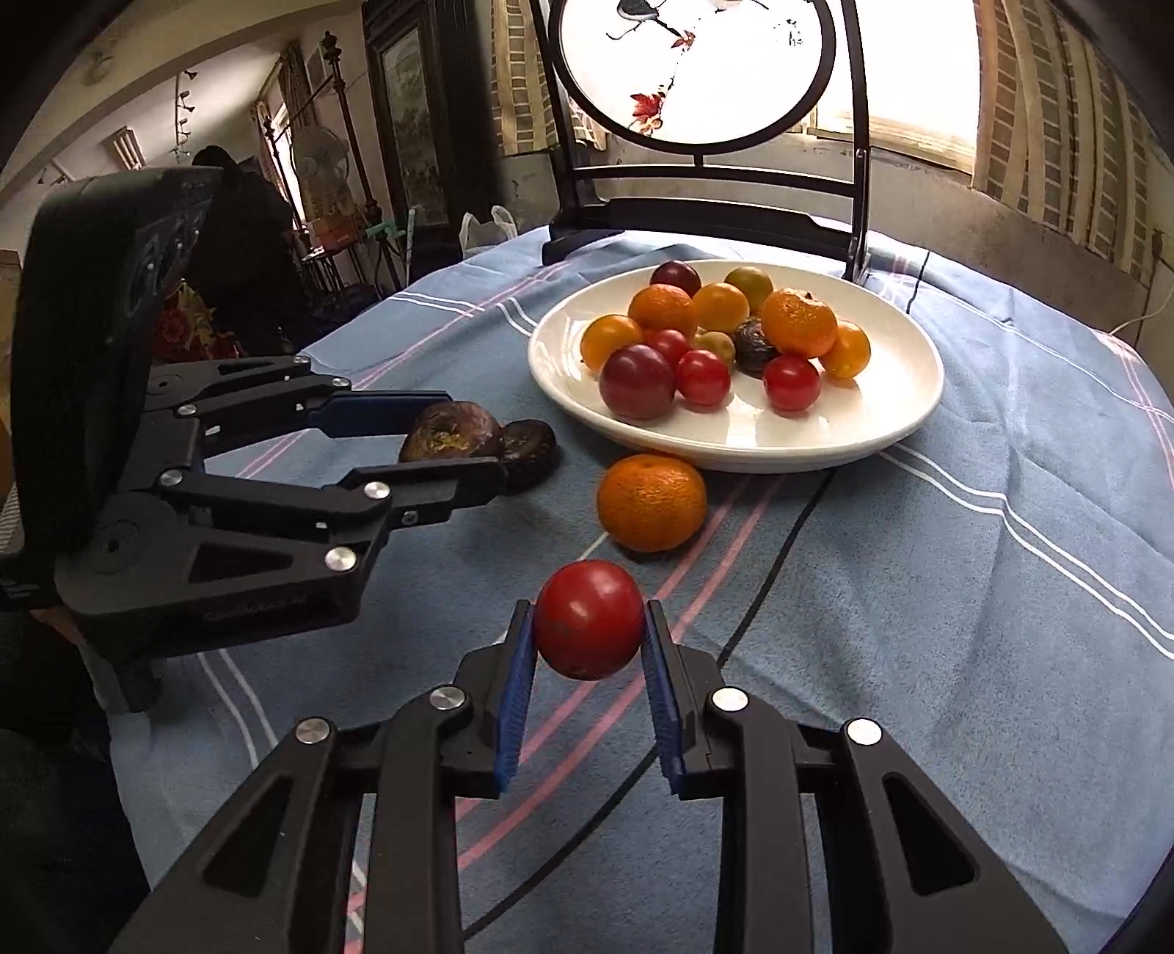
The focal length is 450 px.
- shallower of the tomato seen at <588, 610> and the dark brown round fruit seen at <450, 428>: The tomato.
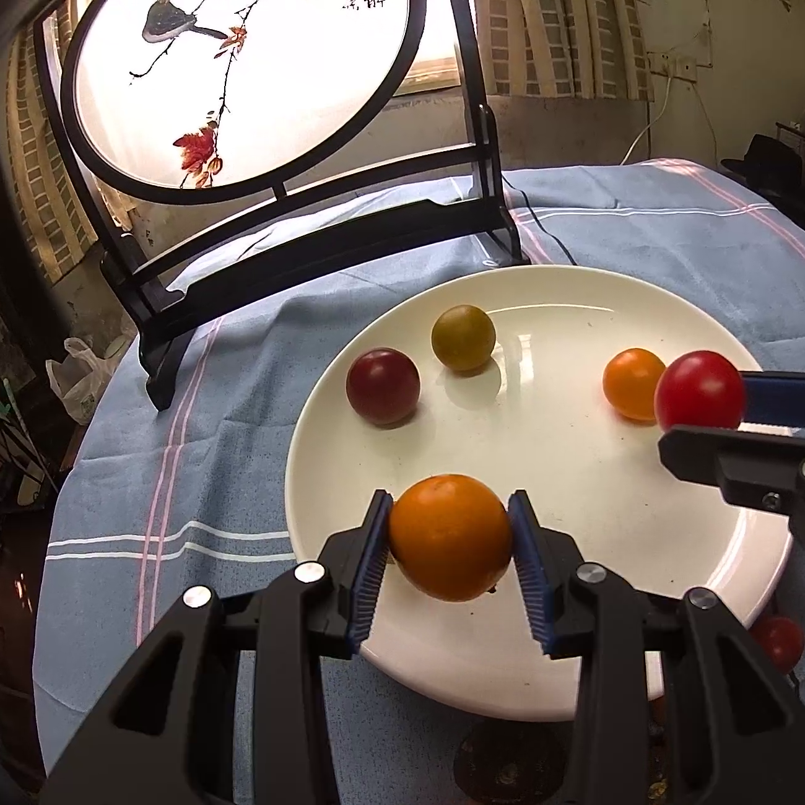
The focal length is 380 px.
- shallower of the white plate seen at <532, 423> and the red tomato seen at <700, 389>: The red tomato.
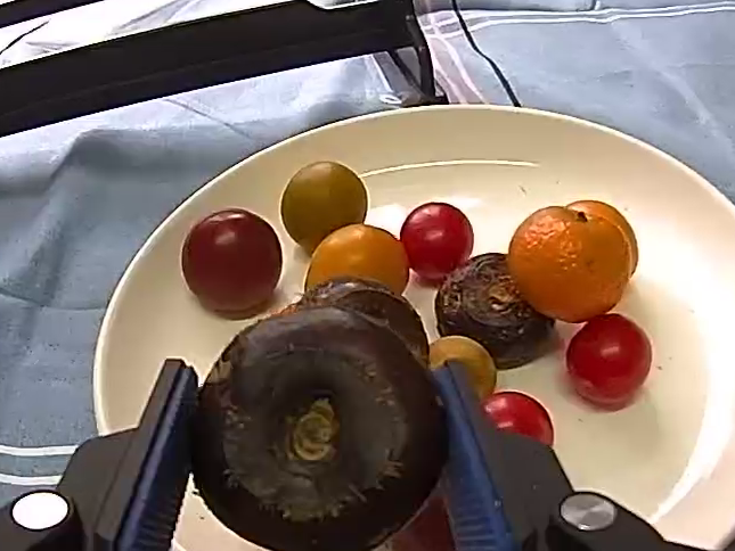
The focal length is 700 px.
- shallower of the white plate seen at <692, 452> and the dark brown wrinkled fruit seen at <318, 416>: The dark brown wrinkled fruit.
